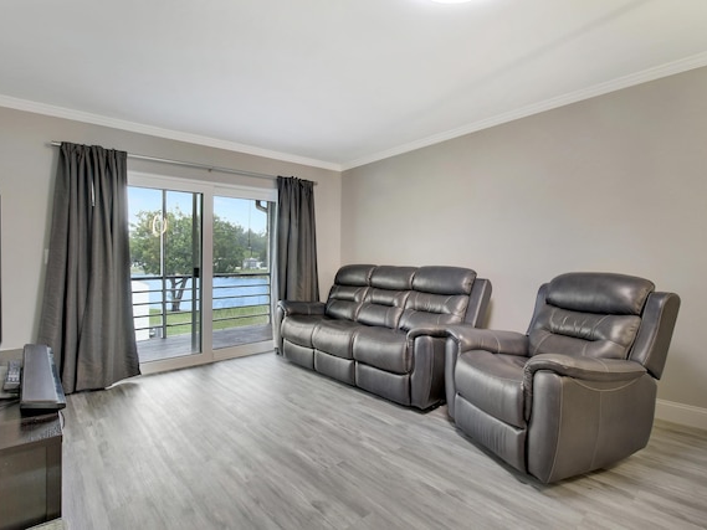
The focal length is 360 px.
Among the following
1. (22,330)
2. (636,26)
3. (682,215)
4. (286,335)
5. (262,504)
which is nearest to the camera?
(262,504)

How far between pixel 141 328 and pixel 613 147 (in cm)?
452

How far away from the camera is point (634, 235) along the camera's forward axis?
2671mm

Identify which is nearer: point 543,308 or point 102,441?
point 102,441

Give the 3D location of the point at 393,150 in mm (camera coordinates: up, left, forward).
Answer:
(1393, -483, 4393)

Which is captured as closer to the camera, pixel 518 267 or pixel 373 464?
pixel 373 464

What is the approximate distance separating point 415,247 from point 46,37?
11.4ft

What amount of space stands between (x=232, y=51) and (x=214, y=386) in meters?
2.70

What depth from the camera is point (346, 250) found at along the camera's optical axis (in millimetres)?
5144

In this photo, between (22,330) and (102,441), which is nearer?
(102,441)

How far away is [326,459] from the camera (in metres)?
2.10

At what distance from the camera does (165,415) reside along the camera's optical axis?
2.68 meters

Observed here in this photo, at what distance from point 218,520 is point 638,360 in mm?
2345

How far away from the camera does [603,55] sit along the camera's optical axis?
2337mm

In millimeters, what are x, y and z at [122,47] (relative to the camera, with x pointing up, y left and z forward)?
(1351, 1435, 2230)

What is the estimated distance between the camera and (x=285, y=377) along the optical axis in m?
3.54

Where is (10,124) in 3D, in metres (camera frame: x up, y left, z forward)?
(1.15, 2.81, 2.93)

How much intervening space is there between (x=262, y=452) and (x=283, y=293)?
8.02 feet

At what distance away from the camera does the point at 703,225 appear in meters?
2.42

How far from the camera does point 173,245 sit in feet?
12.5

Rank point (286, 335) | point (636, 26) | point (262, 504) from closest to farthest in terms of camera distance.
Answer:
1. point (262, 504)
2. point (636, 26)
3. point (286, 335)

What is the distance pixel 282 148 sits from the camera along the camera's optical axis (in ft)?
14.2

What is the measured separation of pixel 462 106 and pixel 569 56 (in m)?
0.90
